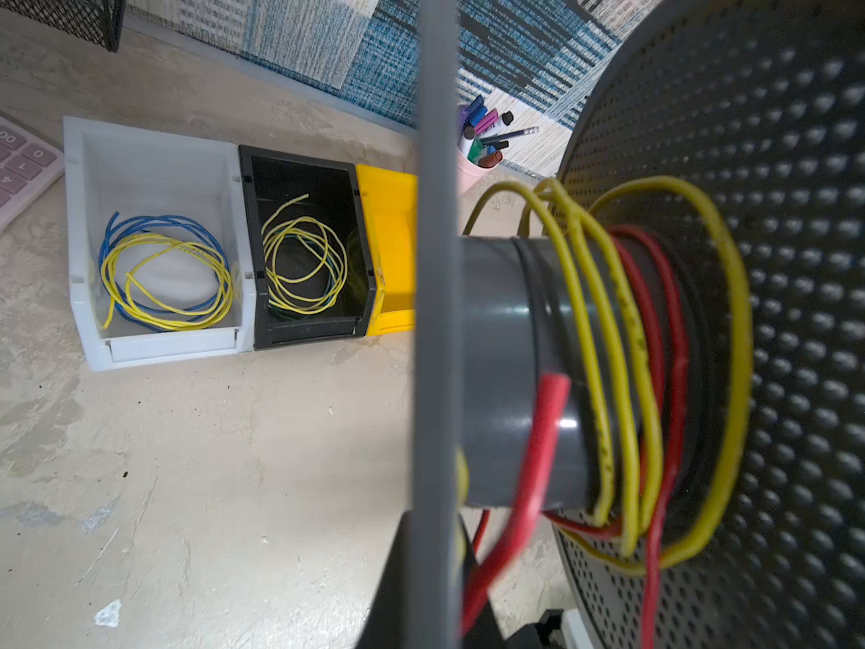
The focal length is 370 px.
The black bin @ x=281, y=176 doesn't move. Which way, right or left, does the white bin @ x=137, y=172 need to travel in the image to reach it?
Right
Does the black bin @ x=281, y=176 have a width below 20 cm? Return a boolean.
True
